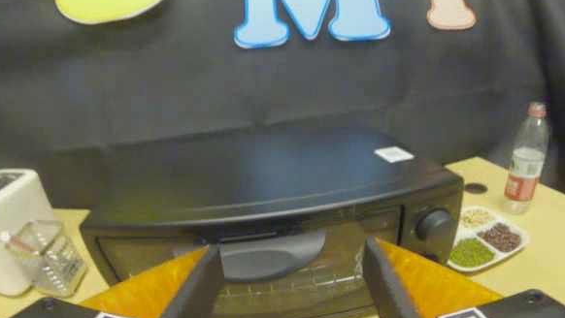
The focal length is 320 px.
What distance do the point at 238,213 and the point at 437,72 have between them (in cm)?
70.4

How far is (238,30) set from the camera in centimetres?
60.1

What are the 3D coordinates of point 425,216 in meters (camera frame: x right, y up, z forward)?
(0.135, -0.067, 0.272)

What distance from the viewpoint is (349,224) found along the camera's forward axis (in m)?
0.259

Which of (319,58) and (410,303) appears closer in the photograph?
(410,303)

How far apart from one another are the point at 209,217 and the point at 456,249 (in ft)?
1.245

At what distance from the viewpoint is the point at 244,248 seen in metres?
0.238

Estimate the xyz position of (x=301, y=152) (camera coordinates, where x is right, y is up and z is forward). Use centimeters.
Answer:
(2.4, 0.9, 39.5)

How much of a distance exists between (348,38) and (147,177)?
1.830ft

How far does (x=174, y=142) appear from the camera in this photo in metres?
0.648

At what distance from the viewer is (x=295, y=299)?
284 mm

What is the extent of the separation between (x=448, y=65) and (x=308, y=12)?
411 millimetres

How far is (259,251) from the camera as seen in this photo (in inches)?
9.32

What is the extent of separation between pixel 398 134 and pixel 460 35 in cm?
37.5

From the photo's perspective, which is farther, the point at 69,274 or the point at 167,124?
the point at 167,124

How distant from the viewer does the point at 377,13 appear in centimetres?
64.7

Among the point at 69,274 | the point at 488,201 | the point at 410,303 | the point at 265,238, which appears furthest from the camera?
the point at 488,201

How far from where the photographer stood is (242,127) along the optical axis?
0.668 meters

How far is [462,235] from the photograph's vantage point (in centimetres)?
43.6

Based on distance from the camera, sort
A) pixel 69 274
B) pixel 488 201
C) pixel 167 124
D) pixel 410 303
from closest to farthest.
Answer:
pixel 410 303 → pixel 69 274 → pixel 488 201 → pixel 167 124

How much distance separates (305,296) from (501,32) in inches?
38.56

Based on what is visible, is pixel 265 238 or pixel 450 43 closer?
pixel 265 238

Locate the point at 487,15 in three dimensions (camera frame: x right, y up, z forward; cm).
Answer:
(63.5, 46.8, 69.5)
